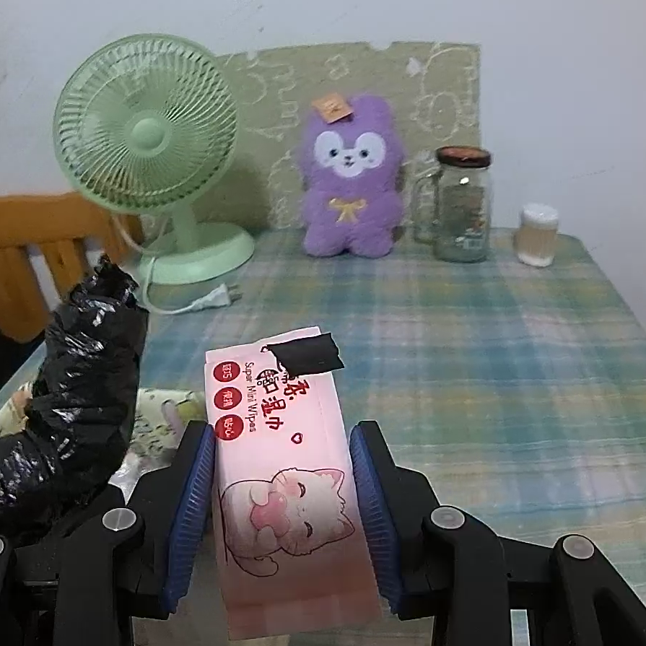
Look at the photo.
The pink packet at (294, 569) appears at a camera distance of 9.9 cm.
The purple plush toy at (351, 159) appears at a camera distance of 53.4 cm.
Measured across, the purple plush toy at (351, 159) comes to 12.4 cm.
